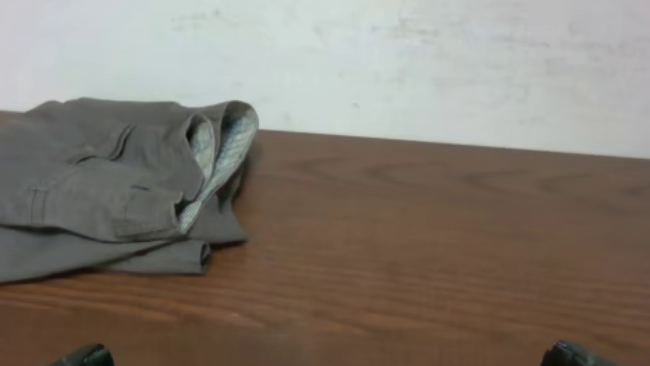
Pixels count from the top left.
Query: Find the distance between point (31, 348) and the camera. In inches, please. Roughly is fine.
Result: 11 inches
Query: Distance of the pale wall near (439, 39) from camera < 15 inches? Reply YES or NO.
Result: NO
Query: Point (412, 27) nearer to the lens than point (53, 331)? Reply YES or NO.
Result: NO
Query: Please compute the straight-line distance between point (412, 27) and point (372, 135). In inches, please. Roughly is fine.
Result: 6 inches
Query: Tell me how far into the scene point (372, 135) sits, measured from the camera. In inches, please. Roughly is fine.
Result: 24 inches
